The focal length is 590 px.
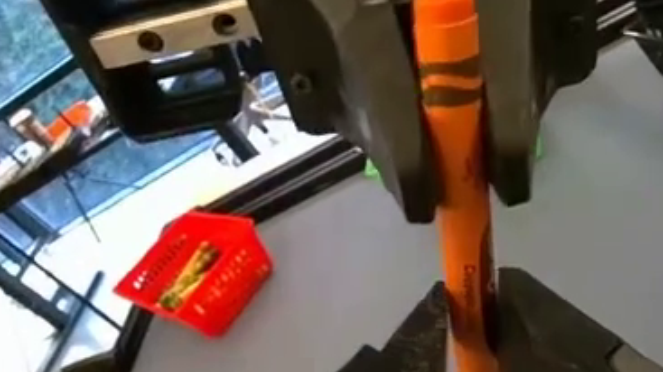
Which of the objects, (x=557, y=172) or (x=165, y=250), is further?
(x=165, y=250)

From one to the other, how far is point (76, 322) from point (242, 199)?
8.278 ft

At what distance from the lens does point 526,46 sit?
0.301 ft

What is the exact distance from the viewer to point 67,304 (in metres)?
3.034

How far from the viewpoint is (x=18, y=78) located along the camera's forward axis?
3384 mm

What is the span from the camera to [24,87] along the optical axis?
3.409m

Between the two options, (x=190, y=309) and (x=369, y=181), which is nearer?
(x=190, y=309)

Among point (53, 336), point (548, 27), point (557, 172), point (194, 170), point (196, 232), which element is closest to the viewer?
point (548, 27)

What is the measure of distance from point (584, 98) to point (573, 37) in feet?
1.290

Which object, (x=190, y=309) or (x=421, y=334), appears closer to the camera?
(x=421, y=334)

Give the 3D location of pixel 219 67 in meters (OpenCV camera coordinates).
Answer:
(-0.031, -0.033, 0.171)

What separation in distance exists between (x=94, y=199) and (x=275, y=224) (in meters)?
3.294

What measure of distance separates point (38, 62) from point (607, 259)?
3.555m

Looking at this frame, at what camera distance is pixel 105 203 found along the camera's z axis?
3.691 meters

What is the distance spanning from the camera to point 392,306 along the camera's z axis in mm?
443

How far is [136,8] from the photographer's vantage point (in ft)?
0.525

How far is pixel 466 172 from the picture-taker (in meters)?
0.088

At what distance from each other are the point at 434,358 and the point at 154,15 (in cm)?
12.2

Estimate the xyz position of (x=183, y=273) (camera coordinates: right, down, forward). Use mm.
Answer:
(-156, 94, 645)

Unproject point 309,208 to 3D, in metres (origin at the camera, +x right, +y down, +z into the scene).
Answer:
(-0.021, 0.024, 0.630)

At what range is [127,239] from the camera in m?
3.366

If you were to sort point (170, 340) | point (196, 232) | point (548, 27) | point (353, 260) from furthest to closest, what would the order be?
point (196, 232) > point (170, 340) > point (353, 260) > point (548, 27)

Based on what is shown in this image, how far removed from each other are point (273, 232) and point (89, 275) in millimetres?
2940
